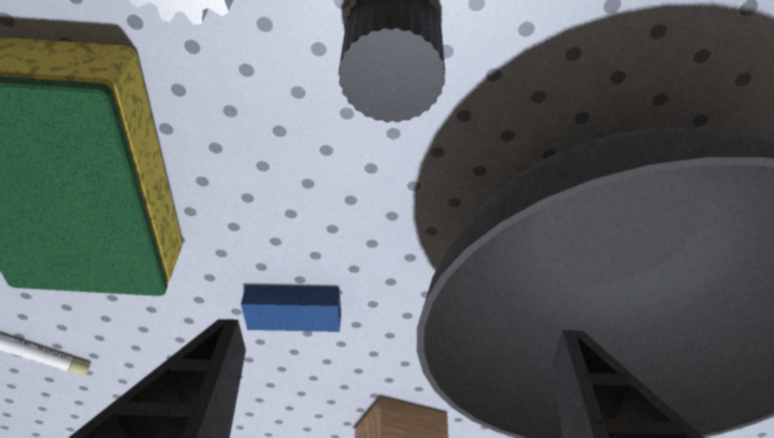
Query: Robot, how far are your fingertips from the bowl seen at (614, 281)?
Result: approx 8.6 inches
Query: Compared with the jaws, is the block seen at (291, 308) on the left or the right?
Result: Left for the block seen at (291, 308).
Query: Compute the distance from the fingertips to the sponge seen at (81, 172).
Result: Something like 6.5 inches.
Query: how far forward must the claw go to be level with the cap seen at (392, 58)
Result: 4.1 inches along the approach axis.
Query: By how much, and which way, is the cap seen at (392, 58) off to the side of the gripper?
Result: Best guess: 0.2 inches left.
